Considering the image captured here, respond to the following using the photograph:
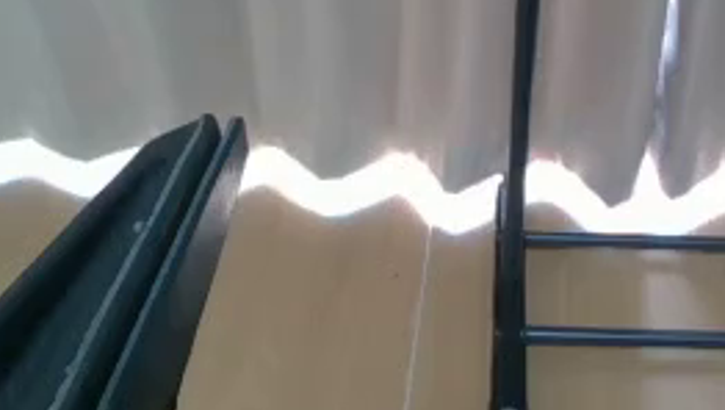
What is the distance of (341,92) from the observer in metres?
1.117

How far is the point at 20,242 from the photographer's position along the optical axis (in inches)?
46.92

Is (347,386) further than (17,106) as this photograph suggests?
No

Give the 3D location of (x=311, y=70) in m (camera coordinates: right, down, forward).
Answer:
(-0.057, -0.162, 1.105)

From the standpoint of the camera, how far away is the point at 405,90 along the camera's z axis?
1.130 m

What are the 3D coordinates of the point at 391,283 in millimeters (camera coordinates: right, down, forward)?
(38, 93, 1076)

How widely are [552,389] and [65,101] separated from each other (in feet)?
2.319

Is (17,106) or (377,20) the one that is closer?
(377,20)

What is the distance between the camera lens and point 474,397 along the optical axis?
942 millimetres

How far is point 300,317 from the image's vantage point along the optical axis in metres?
1.050

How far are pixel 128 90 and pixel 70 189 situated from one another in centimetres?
17.4

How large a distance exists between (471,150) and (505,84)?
0.325 ft

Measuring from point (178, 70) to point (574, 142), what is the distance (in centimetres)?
49.6

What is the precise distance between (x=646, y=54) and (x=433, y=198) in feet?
1.083

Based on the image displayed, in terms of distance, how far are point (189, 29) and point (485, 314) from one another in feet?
1.586

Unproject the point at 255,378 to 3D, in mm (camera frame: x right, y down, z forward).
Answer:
(-109, 184, 993)

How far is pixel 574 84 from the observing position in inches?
42.53

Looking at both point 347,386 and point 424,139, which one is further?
point 424,139

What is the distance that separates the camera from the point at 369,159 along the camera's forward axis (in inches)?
47.08

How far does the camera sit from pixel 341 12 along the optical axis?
1.046m

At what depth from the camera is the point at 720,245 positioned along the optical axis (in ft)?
3.512
